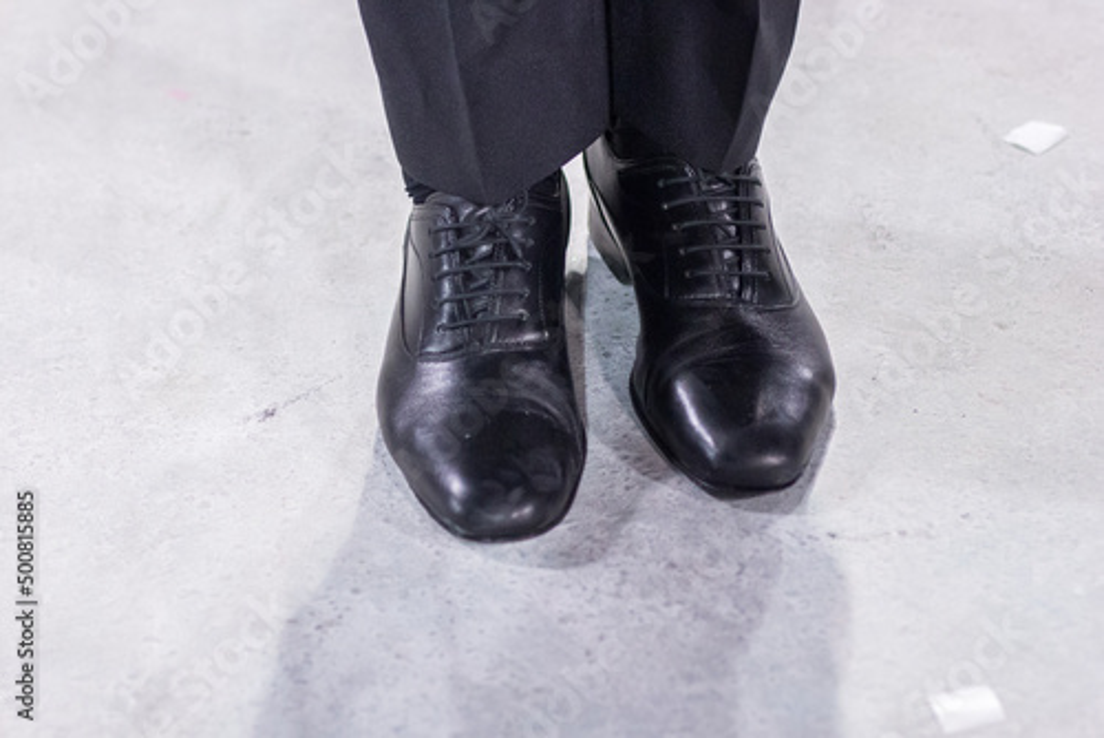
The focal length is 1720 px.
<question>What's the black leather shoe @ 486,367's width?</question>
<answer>3.6in</answer>
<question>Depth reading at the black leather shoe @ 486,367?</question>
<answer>34.3in</answer>
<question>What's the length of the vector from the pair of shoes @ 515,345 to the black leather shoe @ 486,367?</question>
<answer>0.8in</answer>
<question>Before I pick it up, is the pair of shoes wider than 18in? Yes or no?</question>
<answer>no</answer>
